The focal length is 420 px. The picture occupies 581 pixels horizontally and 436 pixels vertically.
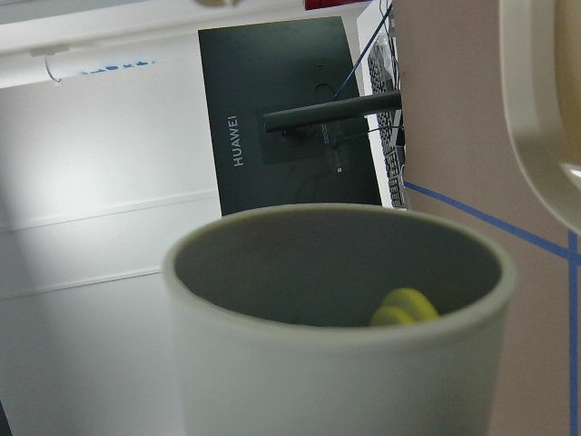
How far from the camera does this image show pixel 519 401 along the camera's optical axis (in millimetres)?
471

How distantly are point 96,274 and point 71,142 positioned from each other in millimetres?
842

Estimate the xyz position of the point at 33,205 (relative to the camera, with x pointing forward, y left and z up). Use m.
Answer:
(2.600, 1.603, 0.068)

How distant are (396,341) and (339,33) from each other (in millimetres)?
948

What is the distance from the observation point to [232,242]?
0.440ft

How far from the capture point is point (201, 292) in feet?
0.402

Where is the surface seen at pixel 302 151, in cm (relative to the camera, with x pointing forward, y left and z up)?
(83.6, -2.2, 13.0)

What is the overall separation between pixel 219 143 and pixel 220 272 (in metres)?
0.735

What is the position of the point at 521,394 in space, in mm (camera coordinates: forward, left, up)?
(464, -255, -197)

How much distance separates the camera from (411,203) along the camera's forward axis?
0.718 m

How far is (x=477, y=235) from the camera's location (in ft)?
0.503

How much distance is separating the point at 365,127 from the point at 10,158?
2515mm

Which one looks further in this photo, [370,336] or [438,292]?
[438,292]

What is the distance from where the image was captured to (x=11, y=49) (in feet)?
6.767

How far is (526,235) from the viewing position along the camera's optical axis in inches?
15.85

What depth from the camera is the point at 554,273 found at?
36.9cm

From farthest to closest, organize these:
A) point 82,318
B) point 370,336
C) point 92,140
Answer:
point 82,318 > point 92,140 > point 370,336

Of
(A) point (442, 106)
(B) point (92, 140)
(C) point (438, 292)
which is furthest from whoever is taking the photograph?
(B) point (92, 140)

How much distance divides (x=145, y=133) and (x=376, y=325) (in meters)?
2.631

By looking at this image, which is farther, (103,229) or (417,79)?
(103,229)

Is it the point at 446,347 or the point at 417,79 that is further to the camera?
the point at 417,79

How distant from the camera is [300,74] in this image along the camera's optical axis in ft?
2.893

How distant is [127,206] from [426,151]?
234.1 centimetres
